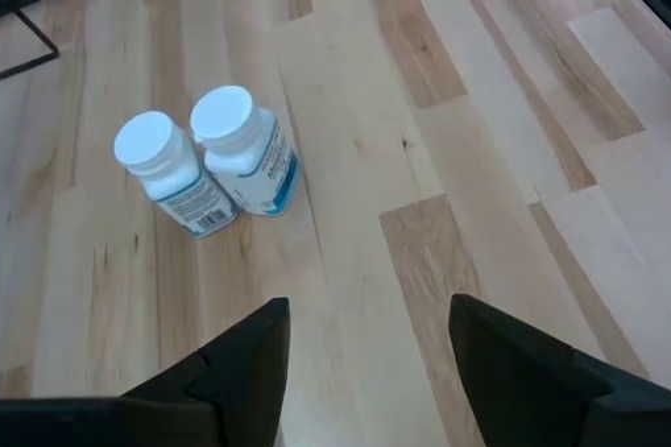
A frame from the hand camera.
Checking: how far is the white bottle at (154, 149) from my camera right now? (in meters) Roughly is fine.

0.24 meters

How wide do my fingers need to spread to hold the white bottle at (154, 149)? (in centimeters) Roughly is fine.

4 centimeters

